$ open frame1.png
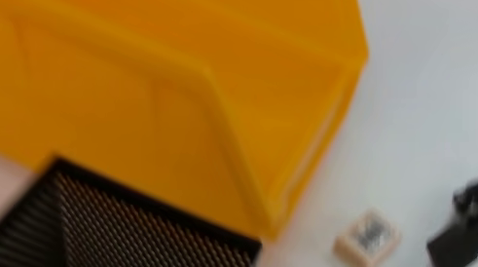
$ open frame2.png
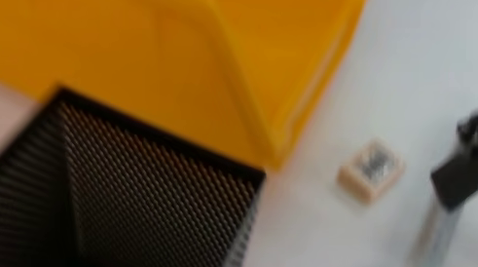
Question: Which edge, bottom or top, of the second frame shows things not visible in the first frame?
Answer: bottom

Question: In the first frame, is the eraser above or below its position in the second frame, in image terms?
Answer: below

